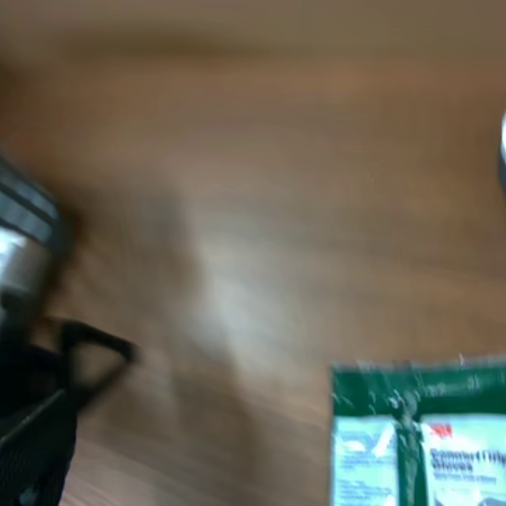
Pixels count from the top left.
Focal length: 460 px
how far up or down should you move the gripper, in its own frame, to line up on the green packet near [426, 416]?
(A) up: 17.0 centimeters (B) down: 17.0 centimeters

B

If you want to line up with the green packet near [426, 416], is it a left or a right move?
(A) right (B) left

A

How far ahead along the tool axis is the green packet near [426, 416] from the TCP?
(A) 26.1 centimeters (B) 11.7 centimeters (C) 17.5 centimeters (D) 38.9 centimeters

C

